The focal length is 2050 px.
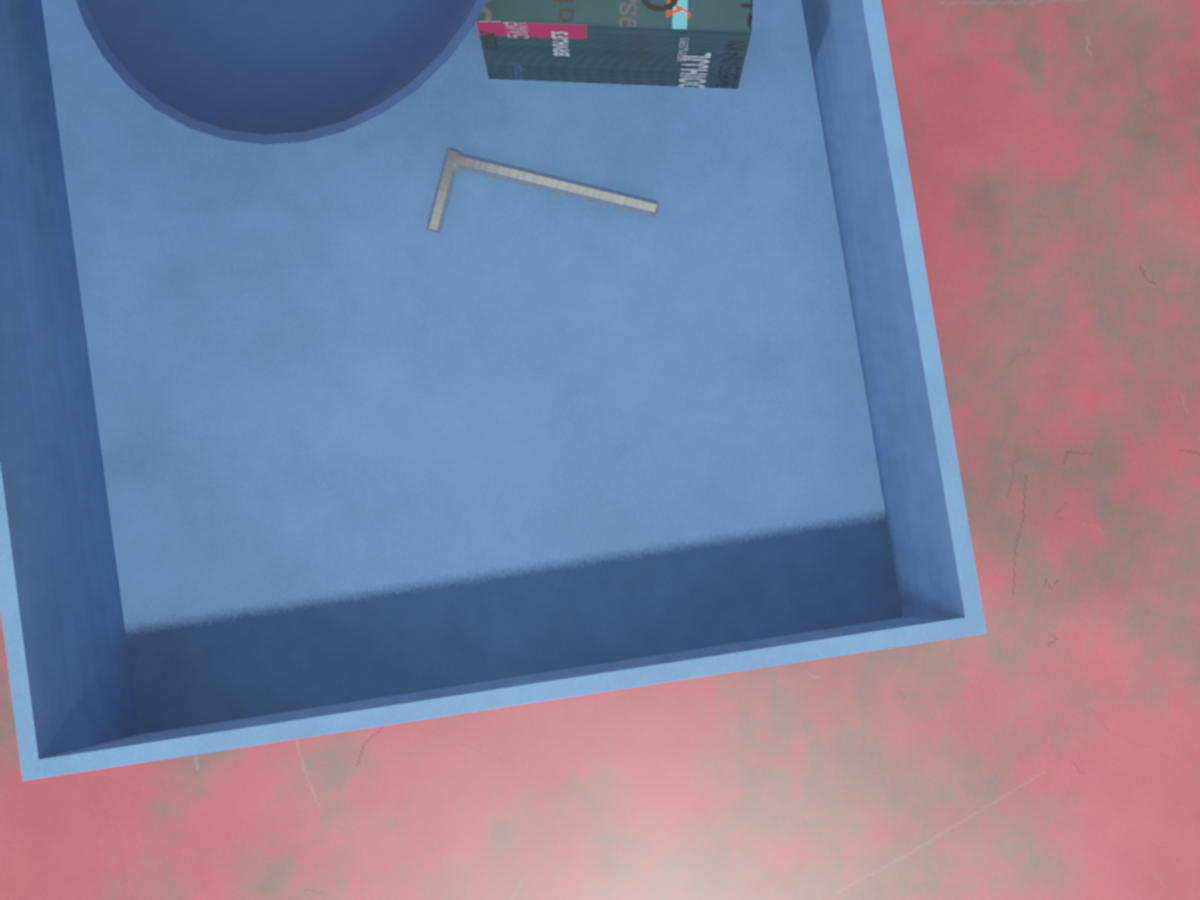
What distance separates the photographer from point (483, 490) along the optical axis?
0.667 metres

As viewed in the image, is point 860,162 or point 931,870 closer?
point 860,162

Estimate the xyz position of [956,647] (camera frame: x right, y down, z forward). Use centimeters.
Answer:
(11.6, 6.4, 66.6)

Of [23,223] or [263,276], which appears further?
[263,276]

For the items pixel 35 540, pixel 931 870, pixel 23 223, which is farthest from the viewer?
pixel 931 870

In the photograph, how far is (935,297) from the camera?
675 mm

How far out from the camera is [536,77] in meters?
0.674

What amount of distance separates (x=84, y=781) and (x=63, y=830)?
0.056 ft

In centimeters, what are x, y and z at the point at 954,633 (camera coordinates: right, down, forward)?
(9.5, 4.9, 54.7)

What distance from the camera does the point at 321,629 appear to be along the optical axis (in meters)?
0.664

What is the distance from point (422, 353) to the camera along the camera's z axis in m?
0.671

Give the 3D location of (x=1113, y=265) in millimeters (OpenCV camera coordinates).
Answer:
(170, -61, 676)

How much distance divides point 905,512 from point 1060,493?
0.074m

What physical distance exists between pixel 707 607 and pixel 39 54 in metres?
0.283

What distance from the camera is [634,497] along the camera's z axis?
2.189 feet

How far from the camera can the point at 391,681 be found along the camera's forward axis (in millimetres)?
663

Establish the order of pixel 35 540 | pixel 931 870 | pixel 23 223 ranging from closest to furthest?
pixel 35 540, pixel 23 223, pixel 931 870

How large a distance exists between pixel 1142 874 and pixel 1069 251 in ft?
0.670

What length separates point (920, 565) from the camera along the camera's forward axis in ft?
2.001

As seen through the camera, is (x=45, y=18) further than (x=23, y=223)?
Yes

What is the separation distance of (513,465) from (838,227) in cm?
13.3

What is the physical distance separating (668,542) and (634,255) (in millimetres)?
95

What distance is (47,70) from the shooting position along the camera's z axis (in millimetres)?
675
